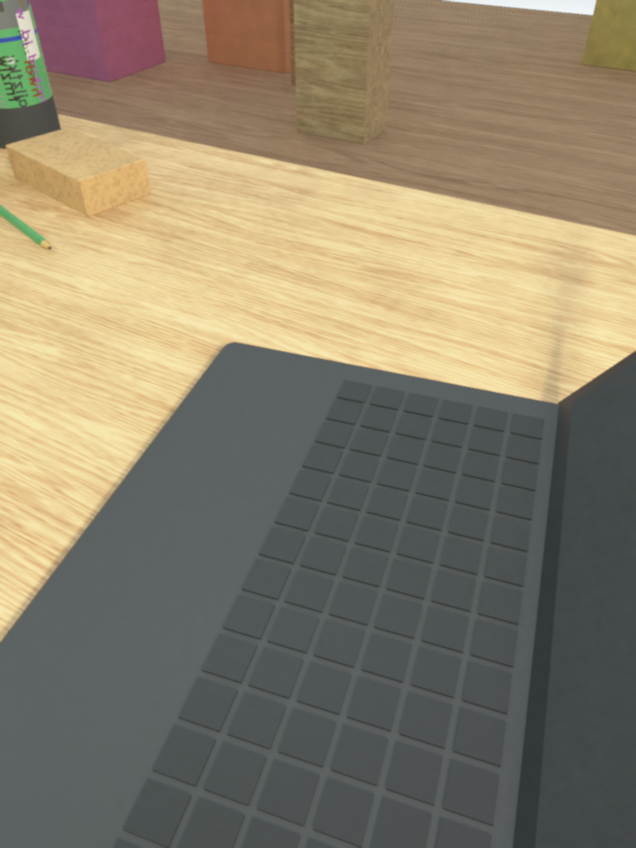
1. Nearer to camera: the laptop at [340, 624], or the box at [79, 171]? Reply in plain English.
Of the laptop at [340, 624] and the box at [79, 171], the one in front from the camera's view is the laptop.
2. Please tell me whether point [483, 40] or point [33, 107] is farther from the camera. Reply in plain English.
Of point [483, 40] and point [33, 107], the one with the larger depth is point [483, 40].
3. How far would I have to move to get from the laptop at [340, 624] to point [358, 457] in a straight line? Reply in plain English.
distance from the laptop at [340, 624] to point [358, 457] is roughly 9.6 centimetres
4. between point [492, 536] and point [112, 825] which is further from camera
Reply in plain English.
Of point [492, 536] and point [112, 825], the one farther from the camera is point [492, 536].
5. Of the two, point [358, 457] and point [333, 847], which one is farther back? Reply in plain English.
Of point [358, 457] and point [333, 847], the one with the larger depth is point [358, 457].
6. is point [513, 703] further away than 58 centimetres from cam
No.
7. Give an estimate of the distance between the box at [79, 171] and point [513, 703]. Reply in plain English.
The vector from the box at [79, 171] to point [513, 703] has a length of 53.1 centimetres.
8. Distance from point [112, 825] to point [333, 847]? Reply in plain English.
Point [333, 847] and point [112, 825] are 7.1 centimetres apart.
